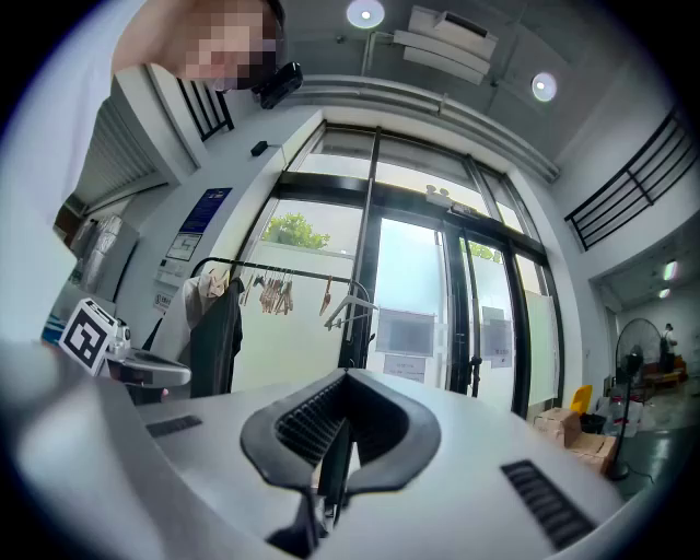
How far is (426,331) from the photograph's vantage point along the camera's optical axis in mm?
1076

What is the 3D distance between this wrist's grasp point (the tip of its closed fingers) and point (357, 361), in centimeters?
96.0

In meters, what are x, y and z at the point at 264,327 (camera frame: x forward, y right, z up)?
(1.012, -0.573, -0.288)

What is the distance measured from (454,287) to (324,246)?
3.455ft

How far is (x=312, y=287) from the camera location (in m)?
1.134

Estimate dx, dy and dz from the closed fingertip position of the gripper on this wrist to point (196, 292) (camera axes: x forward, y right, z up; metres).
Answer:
(0.500, -0.710, 0.015)

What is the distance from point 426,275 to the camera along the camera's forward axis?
4.014ft

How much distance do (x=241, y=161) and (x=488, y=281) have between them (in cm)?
245.1

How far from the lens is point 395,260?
4.063 feet

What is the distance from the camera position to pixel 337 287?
1.147 m

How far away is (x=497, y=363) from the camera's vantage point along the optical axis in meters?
1.010

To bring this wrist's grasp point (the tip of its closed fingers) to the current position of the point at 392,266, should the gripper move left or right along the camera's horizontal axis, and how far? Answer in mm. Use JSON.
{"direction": "right", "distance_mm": 321}

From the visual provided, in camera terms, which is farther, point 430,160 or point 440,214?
point 430,160

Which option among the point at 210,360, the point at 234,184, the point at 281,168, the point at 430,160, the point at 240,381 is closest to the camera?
the point at 210,360

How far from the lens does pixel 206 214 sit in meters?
0.882

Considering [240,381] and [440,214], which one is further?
[440,214]

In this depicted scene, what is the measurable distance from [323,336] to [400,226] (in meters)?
1.084

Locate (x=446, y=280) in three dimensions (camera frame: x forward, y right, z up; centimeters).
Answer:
(121.1, 76.8, 3.0)

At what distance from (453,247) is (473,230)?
0.446 metres

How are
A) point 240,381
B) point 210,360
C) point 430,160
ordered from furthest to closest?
point 430,160 > point 240,381 > point 210,360

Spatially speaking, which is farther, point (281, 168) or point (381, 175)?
point (381, 175)

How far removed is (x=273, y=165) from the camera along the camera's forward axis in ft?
3.933

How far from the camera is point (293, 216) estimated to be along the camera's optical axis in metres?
1.348

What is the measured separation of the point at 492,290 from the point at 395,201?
1203 millimetres

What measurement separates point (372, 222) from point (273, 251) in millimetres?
832

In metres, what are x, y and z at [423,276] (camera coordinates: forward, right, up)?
(1.219, 0.569, 0.063)

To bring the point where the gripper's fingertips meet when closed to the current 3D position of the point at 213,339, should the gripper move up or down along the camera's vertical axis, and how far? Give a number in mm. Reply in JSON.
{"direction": "down", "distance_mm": 151}
